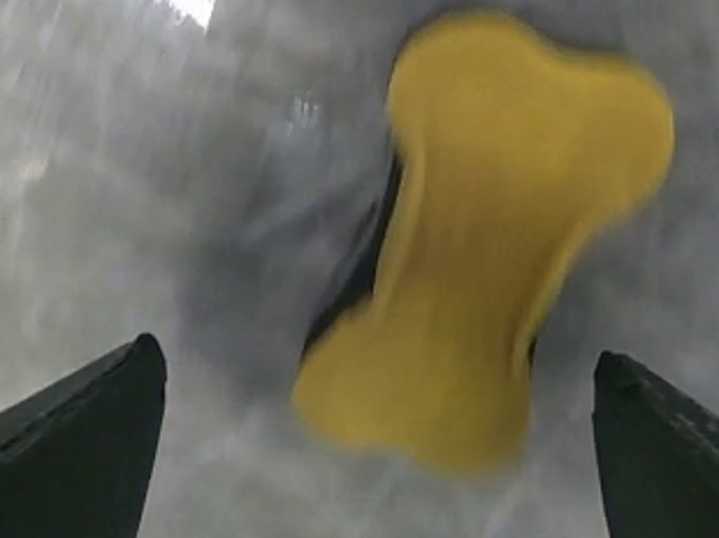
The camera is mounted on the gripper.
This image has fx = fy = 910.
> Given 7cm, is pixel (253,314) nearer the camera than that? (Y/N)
N.
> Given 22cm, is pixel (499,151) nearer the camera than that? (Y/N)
Y.
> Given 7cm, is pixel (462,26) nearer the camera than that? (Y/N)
N.
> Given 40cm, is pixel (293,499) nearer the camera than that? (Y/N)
Y.
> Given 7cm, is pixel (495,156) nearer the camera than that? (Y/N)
N.
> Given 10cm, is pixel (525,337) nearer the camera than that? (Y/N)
N.
